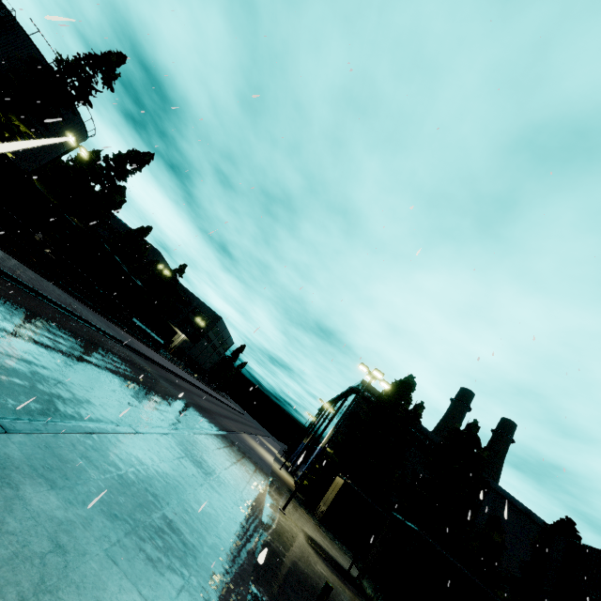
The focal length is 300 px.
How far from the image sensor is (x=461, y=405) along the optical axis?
4928cm

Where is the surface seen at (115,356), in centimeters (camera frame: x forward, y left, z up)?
(1939, 1197, -361)

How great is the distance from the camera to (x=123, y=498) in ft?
19.5

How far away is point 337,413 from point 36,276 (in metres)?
43.7

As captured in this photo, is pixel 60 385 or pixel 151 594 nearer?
pixel 151 594

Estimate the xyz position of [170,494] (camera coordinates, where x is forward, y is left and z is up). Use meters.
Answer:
(7.67, 3.32, -4.95)

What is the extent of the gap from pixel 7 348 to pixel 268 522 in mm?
11976

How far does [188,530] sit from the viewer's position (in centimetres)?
681

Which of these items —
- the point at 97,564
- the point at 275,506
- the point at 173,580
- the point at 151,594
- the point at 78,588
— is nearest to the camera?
the point at 78,588

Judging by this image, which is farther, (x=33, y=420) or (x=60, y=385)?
(x=60, y=385)

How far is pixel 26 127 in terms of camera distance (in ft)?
87.4

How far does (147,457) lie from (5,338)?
18.1ft

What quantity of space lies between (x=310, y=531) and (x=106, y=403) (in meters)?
15.0

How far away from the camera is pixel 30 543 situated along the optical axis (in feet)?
11.9

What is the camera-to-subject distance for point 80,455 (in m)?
6.04

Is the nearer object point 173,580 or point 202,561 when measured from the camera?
point 173,580

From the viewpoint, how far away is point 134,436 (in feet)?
30.3

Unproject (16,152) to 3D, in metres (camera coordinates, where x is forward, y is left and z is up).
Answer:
(30.36, 28.70, 14.94)

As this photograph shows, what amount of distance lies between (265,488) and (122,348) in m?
15.8

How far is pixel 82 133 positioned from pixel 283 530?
44.2m

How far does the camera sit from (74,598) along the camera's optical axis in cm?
346

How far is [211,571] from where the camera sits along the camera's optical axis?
6102 millimetres

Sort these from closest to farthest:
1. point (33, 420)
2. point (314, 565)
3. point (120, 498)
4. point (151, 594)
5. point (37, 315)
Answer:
point (151, 594), point (120, 498), point (33, 420), point (314, 565), point (37, 315)
